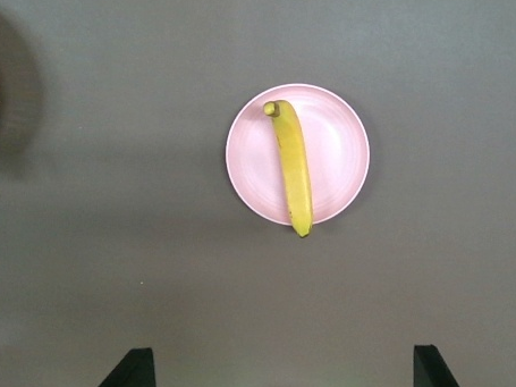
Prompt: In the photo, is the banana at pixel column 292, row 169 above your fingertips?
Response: yes

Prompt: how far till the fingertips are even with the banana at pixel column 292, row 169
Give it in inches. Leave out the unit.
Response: 16.8

